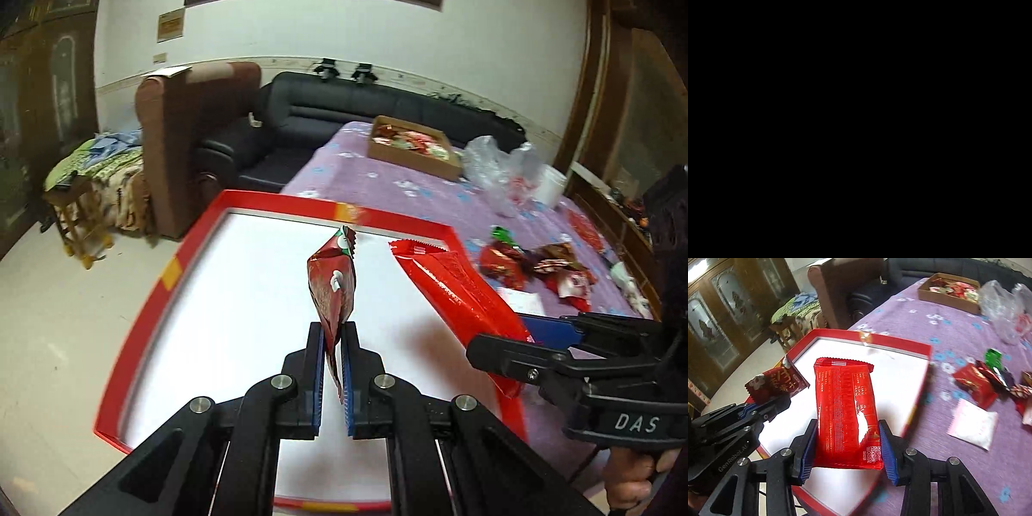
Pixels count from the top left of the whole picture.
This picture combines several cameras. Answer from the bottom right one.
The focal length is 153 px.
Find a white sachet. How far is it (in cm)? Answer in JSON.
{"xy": [972, 426], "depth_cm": 13.4}
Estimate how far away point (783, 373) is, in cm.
16.1
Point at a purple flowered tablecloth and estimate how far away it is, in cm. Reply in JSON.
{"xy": [955, 329], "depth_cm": 26.4}
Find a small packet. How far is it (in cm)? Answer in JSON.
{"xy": [777, 384], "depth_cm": 15.8}
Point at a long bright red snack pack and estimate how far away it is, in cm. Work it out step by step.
Position in the image: (847, 411)
Endpoints: (817, 413), (876, 414)
Size in pixels = sqrt((876 - 817)^2 + (414 - 413)^2) = 59 px
True size: about 4.6 cm
Depth = focal length * true size / size in pixels = 153 * 4.6 / 59 = 11.9 cm
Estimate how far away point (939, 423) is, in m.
0.165
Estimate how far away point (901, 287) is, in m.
1.224
